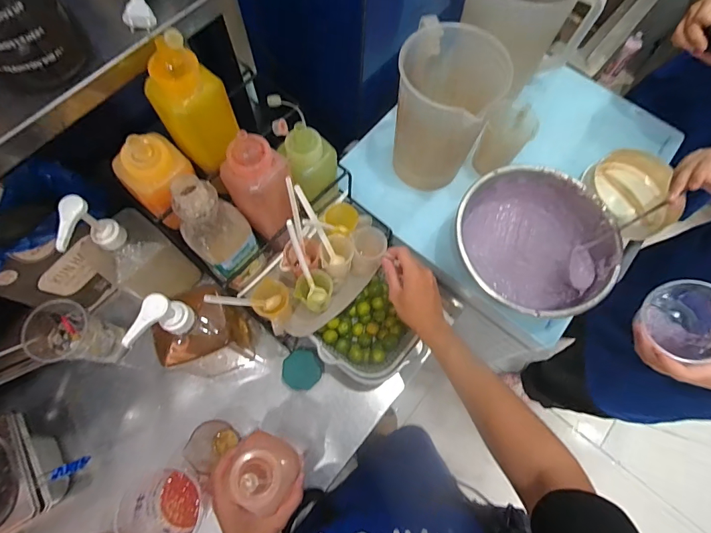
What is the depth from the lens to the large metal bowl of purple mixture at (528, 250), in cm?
69.3
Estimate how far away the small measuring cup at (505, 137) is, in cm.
76.4
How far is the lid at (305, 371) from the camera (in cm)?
68.7
